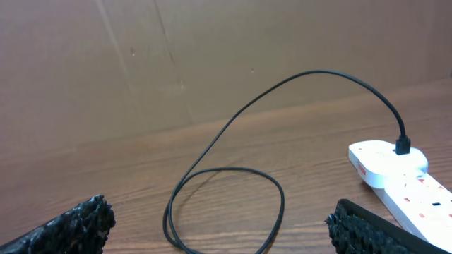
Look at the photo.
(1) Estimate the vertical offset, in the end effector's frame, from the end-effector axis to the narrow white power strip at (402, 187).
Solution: The up/down offset of the narrow white power strip at (402, 187) from the tool axis, in the tool frame, is 10.8cm down.
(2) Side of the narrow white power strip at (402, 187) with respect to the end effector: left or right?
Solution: Hmm, right.
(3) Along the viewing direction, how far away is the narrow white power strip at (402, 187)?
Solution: The camera is 27.1cm from the narrow white power strip at (402, 187).
